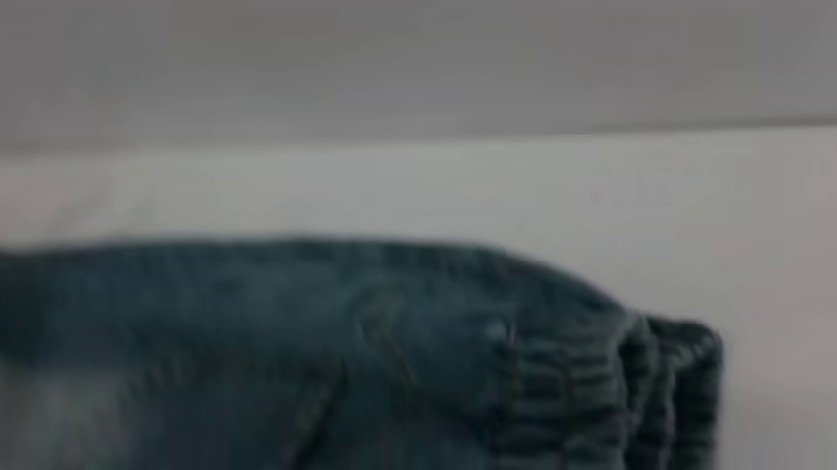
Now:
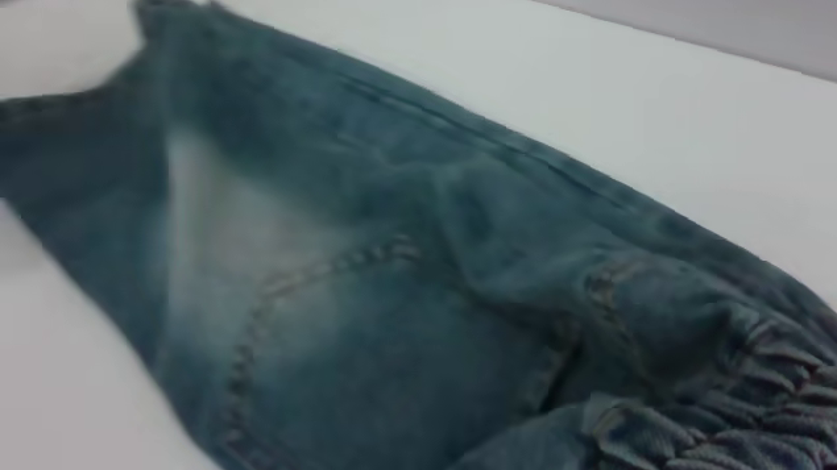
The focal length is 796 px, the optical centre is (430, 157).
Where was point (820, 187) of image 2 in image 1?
[511, 223]
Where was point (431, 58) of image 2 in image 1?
[212, 219]
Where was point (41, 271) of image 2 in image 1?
out of view
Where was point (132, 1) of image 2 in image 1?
out of view
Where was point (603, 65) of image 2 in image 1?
[345, 180]
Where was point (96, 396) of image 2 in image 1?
out of view
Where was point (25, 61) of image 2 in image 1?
out of view
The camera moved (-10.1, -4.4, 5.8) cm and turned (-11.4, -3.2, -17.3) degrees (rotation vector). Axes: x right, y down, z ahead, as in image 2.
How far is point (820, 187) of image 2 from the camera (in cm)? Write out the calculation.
Match in image 1: (511, 223)
Lens distortion: small
Without the rotation = (511, 223) rotated by (11.4, 3.2, 17.3) degrees = (556, 94)
Parallax in x = 556 - 820 = -264 px
Pixels from centre = 556 - 430 = 126 px
Depth = (focal length * move right - pixels from centre * move ahead) / parallax = (796 * (-10.1) - 126 * 5.8) / (-264) = (-8039.6 - 730.8) / (-264) = -8770.4 / (-264) = 33.2 cm
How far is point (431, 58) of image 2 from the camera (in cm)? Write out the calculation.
Match in image 1: (212, 219)
Lens distortion: small
Without the rotation = (212, 219) rotated by (11.4, 3.2, 17.3) degrees = (272, 1)
Parallax in x = 272 - 431 = -159 px
Pixels from centre = 272 - 430 = -158 px
Depth = (focal length * move right - pixels from centre * move ahead) / parallax = (796 * (-10.1) - (-158) * 5.8) / (-159) = (-8039.6 - (-916.4)) / (-159) = -7123.2 / (-159) = 44.8 cm
